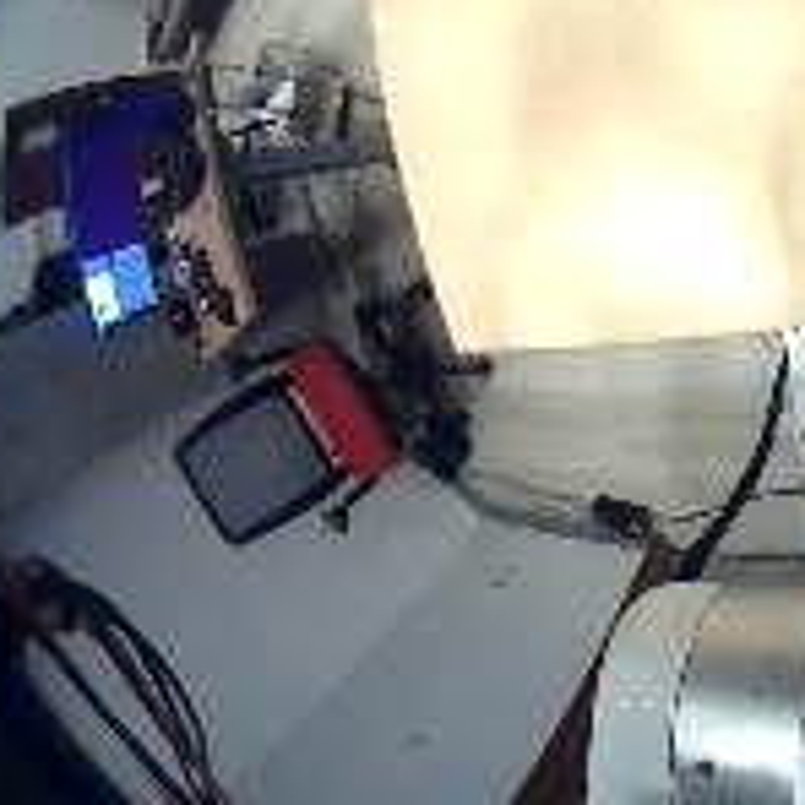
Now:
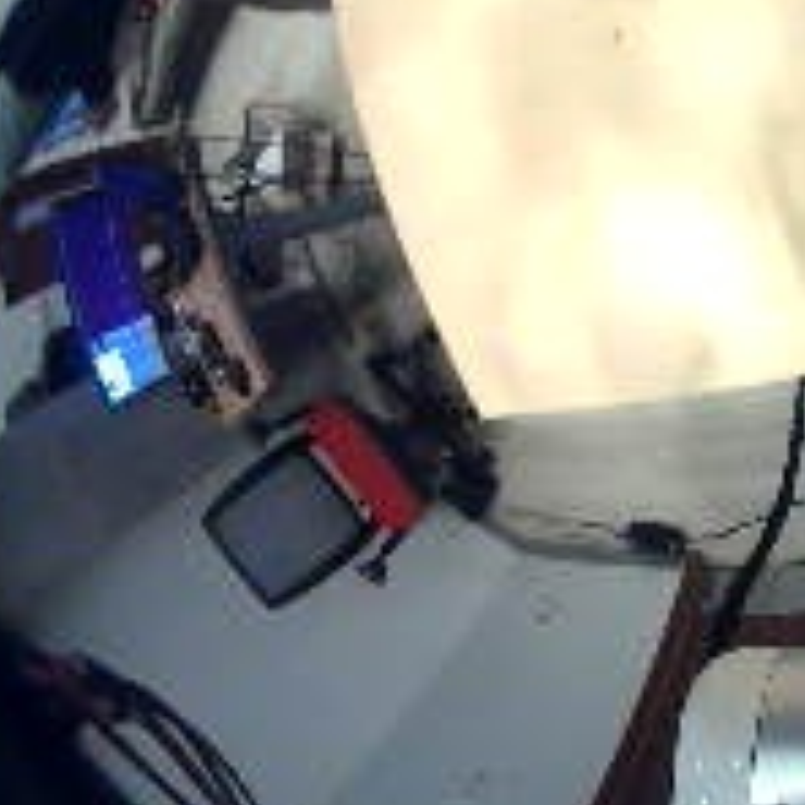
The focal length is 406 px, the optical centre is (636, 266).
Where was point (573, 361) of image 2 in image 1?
[556, 300]
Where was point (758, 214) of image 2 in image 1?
[749, 165]
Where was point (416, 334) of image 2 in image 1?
[406, 288]
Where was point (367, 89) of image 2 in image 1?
[389, 21]
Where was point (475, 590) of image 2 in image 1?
[437, 549]
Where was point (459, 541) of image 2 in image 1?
[426, 498]
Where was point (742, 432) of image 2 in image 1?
[715, 416]
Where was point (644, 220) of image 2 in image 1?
[640, 162]
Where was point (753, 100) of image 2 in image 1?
[755, 56]
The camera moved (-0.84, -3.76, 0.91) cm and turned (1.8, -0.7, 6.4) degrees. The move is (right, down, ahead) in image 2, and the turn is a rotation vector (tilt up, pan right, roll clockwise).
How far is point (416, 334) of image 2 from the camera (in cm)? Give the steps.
In image 1: (406, 288)
Lens distortion: too large to triangulate
Depth by eye ≈ 153.9 cm
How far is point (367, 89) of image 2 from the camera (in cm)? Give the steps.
In image 1: (389, 21)
Lens distortion: too large to triangulate
Depth by eye ≈ 36.3 cm
